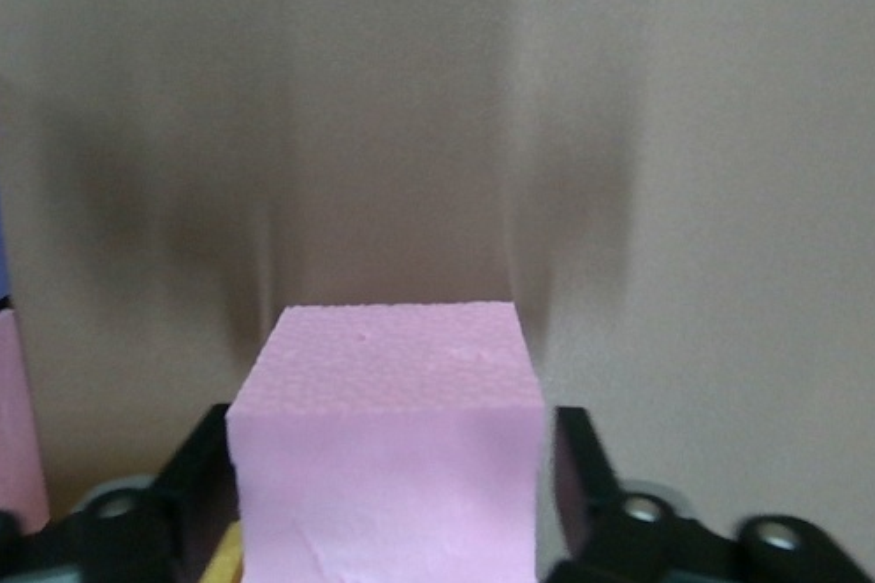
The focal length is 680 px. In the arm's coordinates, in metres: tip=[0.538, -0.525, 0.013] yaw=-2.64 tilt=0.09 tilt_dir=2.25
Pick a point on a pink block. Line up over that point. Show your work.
Pink block: at (385, 450)
Going straight down, the gripper lands at: (398, 458)
Error right in the image ≈ 0.001 m
Error up in the image ≈ 0.027 m
Image right, in the arm's axes = (cos(yaw), sin(yaw)) = (cos(-2.64), sin(-2.64)) = (-0.877, -0.481)
Image up, in the arm's axes = (-sin(yaw), cos(yaw)) = (0.481, -0.877)
Move = error right × image right + error up × image up = 0.001 × (-0.877, -0.481) + 0.027 × (0.481, -0.877) = (0.012, -0.024) m
Target = tip + move = (0.538, -0.525) + (0.012, -0.024) = (0.550, -0.549) m
Distance to move = √(0.012² + (-0.024)²) = 0.027 m
Already lined up (within 0.02 m)? 0.027 ≥ 0.02, so no
